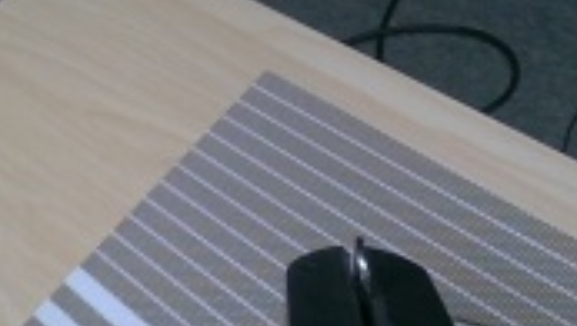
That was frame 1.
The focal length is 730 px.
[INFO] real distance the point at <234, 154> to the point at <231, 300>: 0.09 metres
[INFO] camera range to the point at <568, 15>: 1.31 metres
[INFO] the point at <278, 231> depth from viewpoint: 0.36 metres
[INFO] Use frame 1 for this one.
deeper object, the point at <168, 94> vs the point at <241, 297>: The point at <168, 94>
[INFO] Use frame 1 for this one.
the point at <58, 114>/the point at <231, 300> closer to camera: The point at <231, 300>
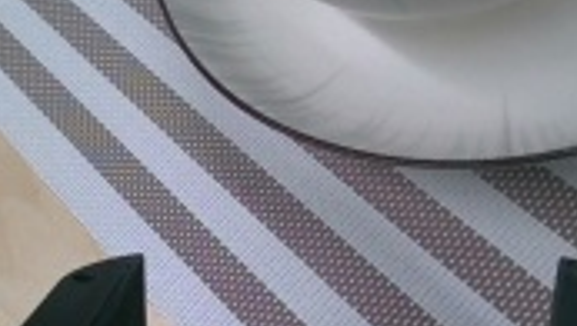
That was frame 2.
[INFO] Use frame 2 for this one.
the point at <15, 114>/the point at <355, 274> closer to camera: The point at <355, 274>
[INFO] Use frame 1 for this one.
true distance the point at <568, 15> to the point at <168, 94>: 1.06 metres
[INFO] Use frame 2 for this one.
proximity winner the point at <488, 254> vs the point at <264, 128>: The point at <488, 254>
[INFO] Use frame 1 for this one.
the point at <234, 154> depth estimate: 0.40 metres
